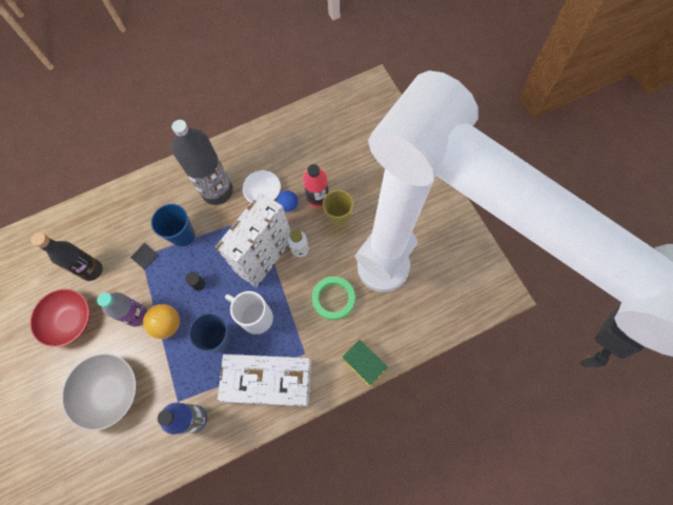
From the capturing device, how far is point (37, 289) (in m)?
1.283

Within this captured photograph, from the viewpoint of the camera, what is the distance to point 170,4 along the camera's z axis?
2.442 metres

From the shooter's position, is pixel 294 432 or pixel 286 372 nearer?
pixel 286 372

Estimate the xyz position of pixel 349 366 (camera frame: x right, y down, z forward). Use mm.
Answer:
(31, 273, 1188)

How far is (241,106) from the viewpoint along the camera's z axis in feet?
7.324

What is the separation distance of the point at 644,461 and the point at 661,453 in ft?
0.226

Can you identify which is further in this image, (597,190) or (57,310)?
(597,190)

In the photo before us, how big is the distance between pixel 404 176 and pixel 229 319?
2.379 feet

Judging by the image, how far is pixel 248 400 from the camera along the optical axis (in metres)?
1.116

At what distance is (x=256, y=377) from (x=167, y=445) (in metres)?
0.262

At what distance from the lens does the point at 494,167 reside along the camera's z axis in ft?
2.001

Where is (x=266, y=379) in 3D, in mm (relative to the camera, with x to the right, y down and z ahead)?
(-159, 288, 1130)

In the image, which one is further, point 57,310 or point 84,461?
point 57,310

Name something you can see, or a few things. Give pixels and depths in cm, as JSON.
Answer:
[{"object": "bowl", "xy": [98, 391], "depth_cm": 118.9}, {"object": "cup", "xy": [171, 224], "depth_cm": 130.2}, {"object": "ball", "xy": [288, 200], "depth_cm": 128.0}]

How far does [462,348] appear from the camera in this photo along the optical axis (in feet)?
6.062

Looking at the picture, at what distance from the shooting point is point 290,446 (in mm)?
1759

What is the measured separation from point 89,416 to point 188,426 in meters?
0.285

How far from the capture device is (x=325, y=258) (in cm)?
128.2
